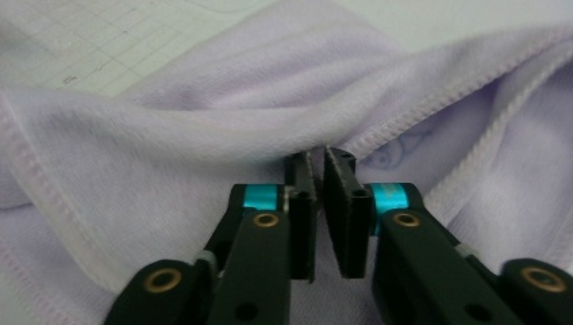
<question>How far is it from the spot at pixel 288,83 over to the spot at pixel 238,224 in centimetres? Round it. Digits only.</question>
<answer>12</answer>
<question>For this image, determine the depth of the spot at pixel 477,155. Report lengths in centimetres. Round it. Digits only.</question>
<answer>15</answer>
<question>Given 10 centimeters, is the spot at pixel 288,83 nearer the camera than that? Answer yes or no.</question>
<answer>no</answer>
<question>Estimate the real-world distance between the spot at pixel 143,33 and the spot at pixel 152,148. Report lengths in centimetres. Round it. Digits only.</question>
<answer>13</answer>
<question>Depth estimate for the spot at pixel 341,198, please. Report lengths in centimetres. Round it. Digits only.</question>
<answer>9</answer>
